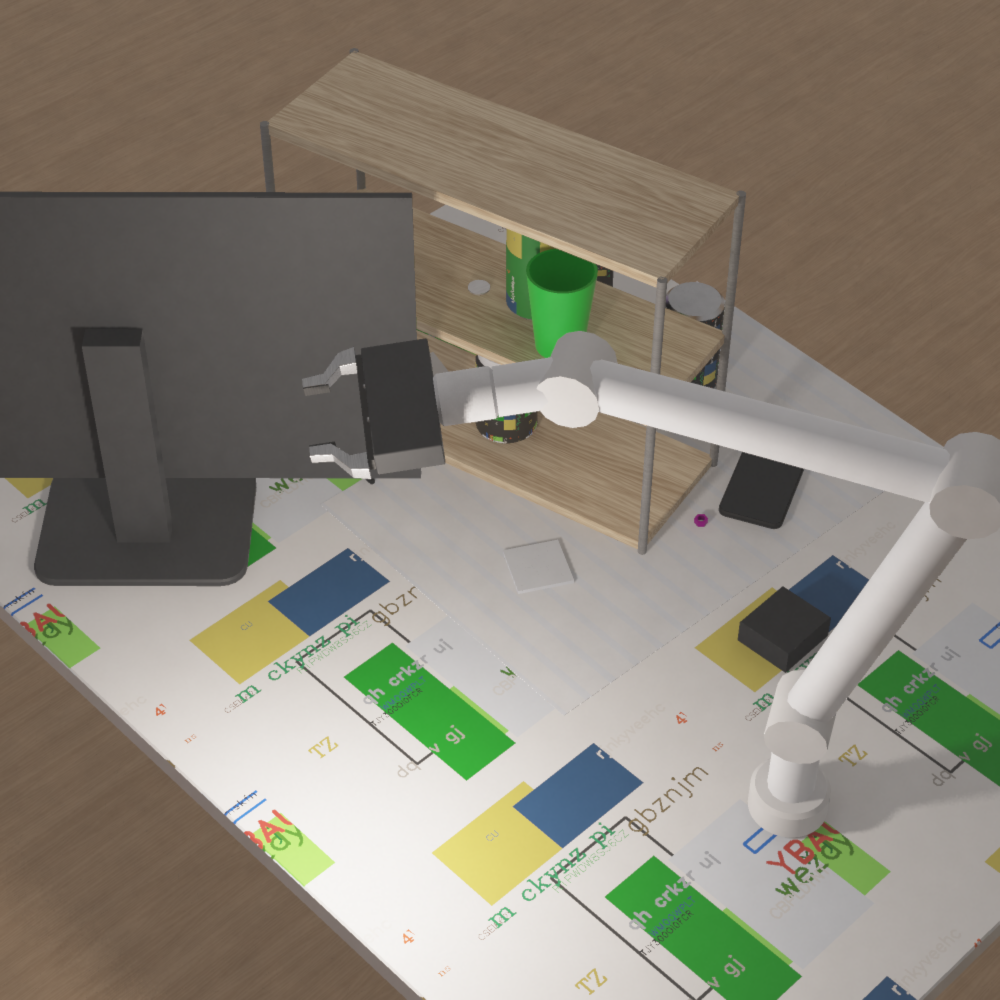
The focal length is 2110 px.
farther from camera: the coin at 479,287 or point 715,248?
Point 715,248.
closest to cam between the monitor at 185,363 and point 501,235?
The monitor at 185,363.
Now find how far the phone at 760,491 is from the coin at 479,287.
Approximately 1.2ft.
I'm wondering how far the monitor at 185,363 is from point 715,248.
Approximately 5.6ft.
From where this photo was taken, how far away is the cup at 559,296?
Approximately 6.8ft.
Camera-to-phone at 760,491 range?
Approximately 7.4ft.
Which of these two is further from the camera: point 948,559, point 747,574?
Point 747,574.
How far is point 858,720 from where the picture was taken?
Approximately 6.7ft.
